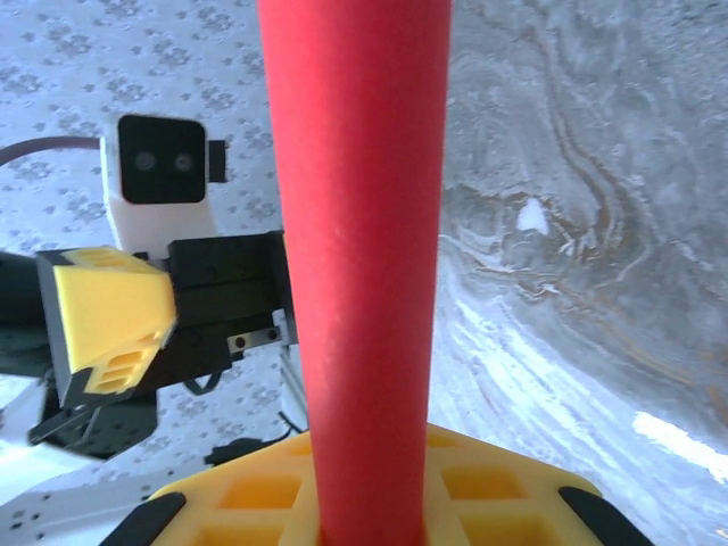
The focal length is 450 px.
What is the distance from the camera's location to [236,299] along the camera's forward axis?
0.231 m

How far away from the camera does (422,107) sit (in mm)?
36

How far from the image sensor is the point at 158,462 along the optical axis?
30.24 inches

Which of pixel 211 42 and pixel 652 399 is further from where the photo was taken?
pixel 211 42

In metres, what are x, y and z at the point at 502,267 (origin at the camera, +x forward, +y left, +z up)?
(0.249, -0.077, 0.003)

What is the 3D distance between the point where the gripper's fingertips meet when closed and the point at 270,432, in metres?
0.816

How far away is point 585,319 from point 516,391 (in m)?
0.065

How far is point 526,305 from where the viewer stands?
23.3 cm

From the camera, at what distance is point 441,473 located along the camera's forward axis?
6.9 centimetres

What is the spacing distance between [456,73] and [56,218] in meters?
0.623

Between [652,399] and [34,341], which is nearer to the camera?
[652,399]

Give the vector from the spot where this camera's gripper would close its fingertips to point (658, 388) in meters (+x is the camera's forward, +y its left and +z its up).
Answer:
(0.077, -0.112, -0.009)

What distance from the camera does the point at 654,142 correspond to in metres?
0.165

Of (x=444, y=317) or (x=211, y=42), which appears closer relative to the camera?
(x=444, y=317)

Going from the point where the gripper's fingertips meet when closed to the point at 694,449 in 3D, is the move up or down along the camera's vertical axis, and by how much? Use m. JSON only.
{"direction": "down", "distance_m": 0.028}

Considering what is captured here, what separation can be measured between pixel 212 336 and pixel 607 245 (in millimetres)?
186

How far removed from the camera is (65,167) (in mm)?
631

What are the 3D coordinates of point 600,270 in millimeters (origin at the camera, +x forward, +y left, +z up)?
(191, -101, 1)

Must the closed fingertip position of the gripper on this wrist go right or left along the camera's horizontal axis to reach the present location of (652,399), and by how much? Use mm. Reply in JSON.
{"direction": "right", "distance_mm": 112}

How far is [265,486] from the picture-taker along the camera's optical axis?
70 millimetres

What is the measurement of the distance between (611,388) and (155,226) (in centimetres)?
22.3

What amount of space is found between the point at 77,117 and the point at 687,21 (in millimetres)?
714

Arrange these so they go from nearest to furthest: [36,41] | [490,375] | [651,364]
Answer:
1. [651,364]
2. [490,375]
3. [36,41]

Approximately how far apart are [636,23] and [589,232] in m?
0.082

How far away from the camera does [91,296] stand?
0.134 m

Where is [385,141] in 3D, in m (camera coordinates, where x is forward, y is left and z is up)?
(0.035, -0.002, 0.010)

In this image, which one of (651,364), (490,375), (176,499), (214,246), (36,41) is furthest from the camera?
(36,41)
